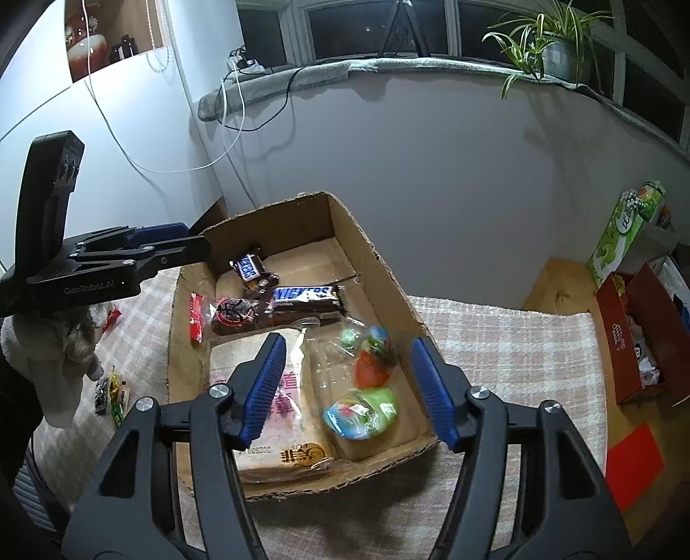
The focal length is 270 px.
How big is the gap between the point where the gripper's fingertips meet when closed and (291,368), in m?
0.061

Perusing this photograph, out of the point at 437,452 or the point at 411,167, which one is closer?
the point at 437,452

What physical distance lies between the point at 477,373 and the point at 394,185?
47.0 centimetres

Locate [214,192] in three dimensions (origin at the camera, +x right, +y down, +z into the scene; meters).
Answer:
(-0.401, -0.242, 0.711)

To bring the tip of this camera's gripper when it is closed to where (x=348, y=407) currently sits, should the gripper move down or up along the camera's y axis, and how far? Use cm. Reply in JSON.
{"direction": "down", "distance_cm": 5.0}

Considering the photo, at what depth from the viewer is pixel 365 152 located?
530 millimetres

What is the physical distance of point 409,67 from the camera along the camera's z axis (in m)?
0.368

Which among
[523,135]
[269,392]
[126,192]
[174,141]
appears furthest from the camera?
[174,141]

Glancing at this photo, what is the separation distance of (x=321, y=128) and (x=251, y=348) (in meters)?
0.497

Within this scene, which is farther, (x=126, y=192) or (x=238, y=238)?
(x=126, y=192)

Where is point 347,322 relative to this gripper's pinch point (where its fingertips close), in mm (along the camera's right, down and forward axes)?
(0, 8, 100)

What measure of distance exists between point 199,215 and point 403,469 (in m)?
0.763

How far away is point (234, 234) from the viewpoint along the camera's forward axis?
27.6cm

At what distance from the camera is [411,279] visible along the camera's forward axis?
0.753 m

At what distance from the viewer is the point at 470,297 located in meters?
0.733

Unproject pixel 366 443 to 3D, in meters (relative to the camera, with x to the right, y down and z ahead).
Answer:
(0.014, 0.118, 0.155)

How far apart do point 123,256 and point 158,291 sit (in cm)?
21.6

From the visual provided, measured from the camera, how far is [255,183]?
0.679 meters

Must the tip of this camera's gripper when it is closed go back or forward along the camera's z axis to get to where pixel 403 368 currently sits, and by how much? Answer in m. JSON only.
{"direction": "forward", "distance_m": 0.059}

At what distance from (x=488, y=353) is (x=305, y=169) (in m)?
0.562

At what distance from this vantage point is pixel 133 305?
0.930 feet

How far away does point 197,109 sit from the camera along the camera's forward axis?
21.05 inches

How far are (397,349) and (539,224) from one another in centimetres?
54.4

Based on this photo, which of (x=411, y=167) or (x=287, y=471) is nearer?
(x=287, y=471)

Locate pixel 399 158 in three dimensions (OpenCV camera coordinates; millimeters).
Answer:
(111, -239, 516)

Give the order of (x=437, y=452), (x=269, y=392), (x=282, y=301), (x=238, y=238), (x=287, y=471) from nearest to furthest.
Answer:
(x=269, y=392) → (x=287, y=471) → (x=437, y=452) → (x=282, y=301) → (x=238, y=238)

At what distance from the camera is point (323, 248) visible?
299 millimetres
